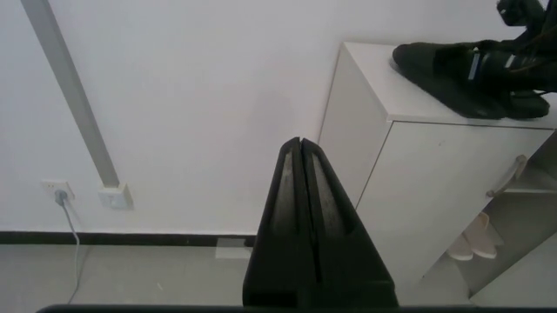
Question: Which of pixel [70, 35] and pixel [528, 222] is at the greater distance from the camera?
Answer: That's pixel [528, 222].

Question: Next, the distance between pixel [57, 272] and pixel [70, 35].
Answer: The distance is about 26.7 inches.

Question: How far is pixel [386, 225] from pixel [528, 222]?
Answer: About 14.9 inches apart.

